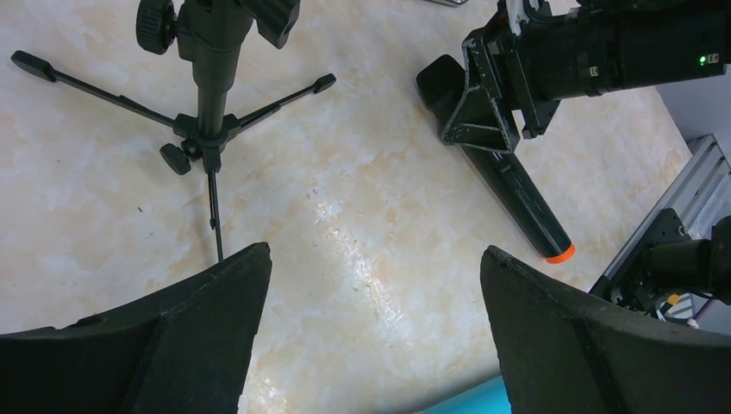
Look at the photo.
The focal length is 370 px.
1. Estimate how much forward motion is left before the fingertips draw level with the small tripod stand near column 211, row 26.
4.9 cm
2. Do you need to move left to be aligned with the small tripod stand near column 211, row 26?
Yes
